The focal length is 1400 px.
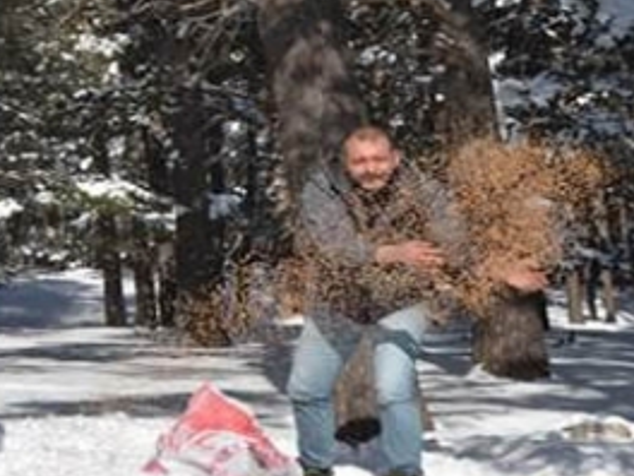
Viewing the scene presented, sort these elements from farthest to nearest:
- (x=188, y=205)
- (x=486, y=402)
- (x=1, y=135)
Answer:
(x=1, y=135)
(x=188, y=205)
(x=486, y=402)

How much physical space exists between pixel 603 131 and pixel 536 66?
1469 mm

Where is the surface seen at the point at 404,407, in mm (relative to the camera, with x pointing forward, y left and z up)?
(5979, -375, -725)

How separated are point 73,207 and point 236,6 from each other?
435 inches

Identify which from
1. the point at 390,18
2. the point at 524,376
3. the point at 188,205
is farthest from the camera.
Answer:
the point at 188,205

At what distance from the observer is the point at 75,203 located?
20.3 m

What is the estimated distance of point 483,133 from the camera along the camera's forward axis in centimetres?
1309

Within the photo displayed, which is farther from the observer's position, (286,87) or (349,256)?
(286,87)

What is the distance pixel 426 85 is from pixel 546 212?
400 inches

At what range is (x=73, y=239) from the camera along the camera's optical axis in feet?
83.2

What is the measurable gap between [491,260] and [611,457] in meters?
1.09

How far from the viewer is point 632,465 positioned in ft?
20.9

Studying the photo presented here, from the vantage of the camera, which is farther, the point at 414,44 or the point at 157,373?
the point at 414,44

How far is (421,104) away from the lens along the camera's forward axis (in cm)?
1864

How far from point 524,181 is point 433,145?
6.24 metres

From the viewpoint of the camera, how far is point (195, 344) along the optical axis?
17.2 m

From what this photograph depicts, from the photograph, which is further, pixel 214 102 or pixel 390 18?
pixel 214 102

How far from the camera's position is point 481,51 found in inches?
524

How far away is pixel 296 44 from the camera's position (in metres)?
7.69

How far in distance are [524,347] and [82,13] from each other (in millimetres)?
5001

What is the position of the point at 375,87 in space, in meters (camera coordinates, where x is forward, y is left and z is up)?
(18.17, -0.76, 1.94)

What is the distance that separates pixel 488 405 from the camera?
33.5 feet

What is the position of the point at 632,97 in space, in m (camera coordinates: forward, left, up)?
(19.05, -4.29, 1.90)
